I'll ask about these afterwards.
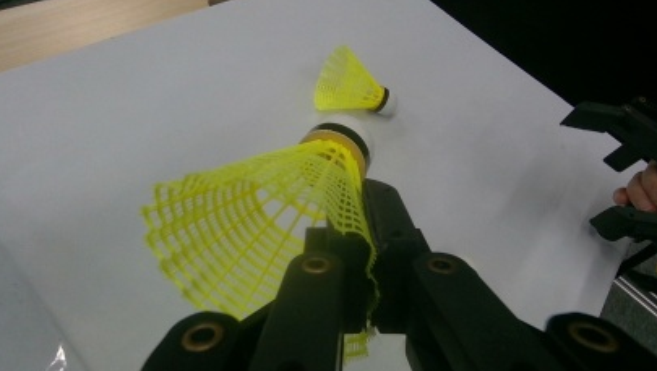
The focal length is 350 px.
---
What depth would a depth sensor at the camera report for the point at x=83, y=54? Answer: 320 mm.
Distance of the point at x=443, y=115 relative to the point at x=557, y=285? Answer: 203 mm.
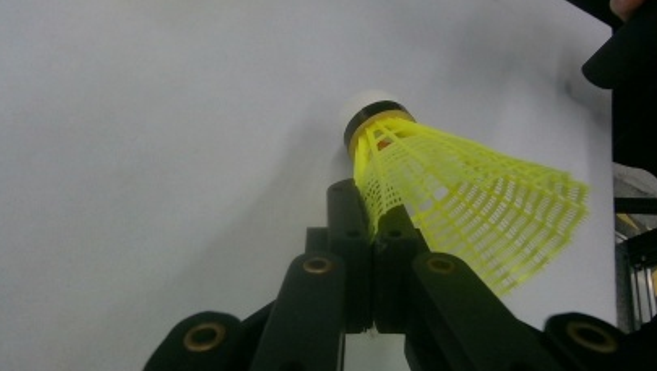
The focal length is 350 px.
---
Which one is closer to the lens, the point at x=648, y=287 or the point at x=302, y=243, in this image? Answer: The point at x=302, y=243.
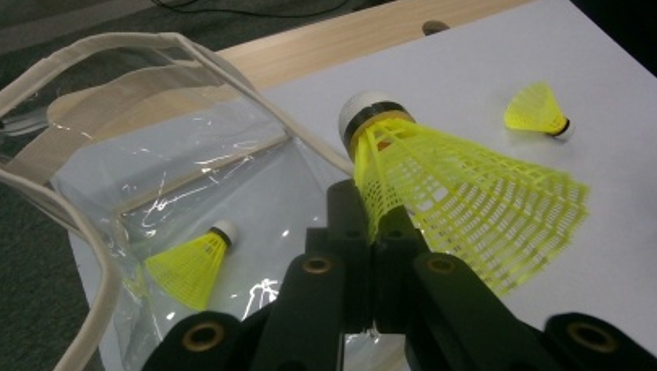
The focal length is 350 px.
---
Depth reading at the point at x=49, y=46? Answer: 1279 mm.
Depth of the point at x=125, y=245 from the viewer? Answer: 337 mm.
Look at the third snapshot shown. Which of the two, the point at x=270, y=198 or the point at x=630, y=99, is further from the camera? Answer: The point at x=630, y=99.
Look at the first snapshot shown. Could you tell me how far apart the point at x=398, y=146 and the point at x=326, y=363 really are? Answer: 325 mm.
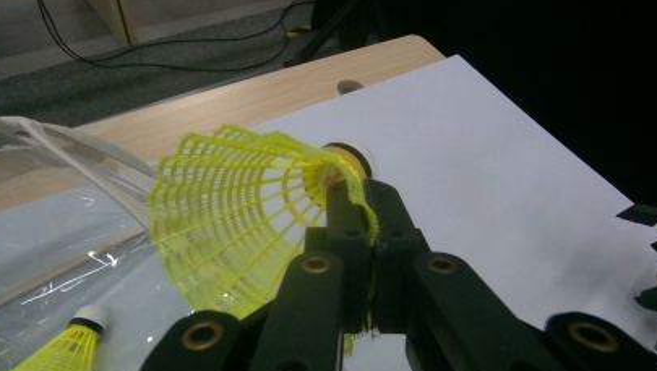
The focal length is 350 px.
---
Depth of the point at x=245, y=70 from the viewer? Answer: 1526 mm.
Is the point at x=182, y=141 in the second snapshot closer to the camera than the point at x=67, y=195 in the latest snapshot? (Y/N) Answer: Y.
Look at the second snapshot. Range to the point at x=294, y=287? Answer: 65 mm.
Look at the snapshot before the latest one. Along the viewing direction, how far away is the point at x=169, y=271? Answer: 301 mm.
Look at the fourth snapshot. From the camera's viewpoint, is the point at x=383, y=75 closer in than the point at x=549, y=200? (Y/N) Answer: N.
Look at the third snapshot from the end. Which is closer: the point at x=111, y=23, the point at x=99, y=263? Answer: The point at x=99, y=263.
